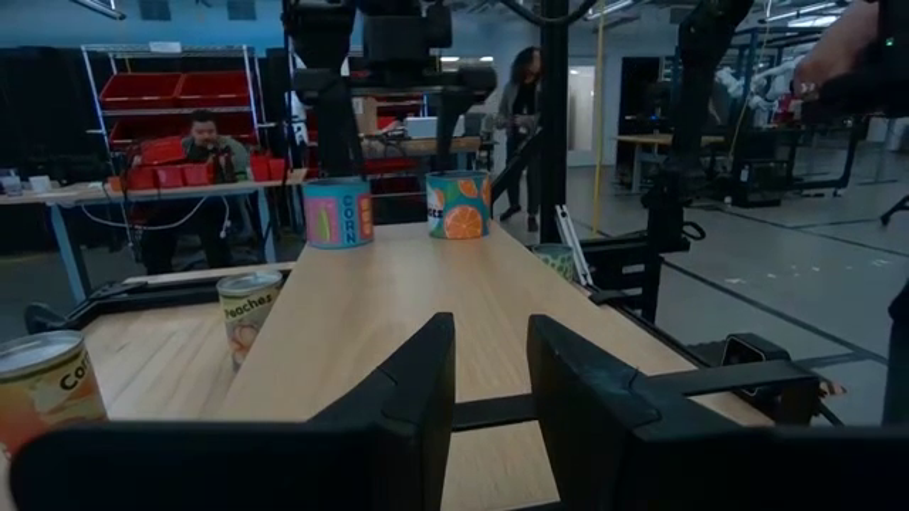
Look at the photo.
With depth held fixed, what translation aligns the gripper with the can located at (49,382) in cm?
left 32 centimeters / down 15 centimeters
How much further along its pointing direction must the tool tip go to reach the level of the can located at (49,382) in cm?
around 20 centimeters
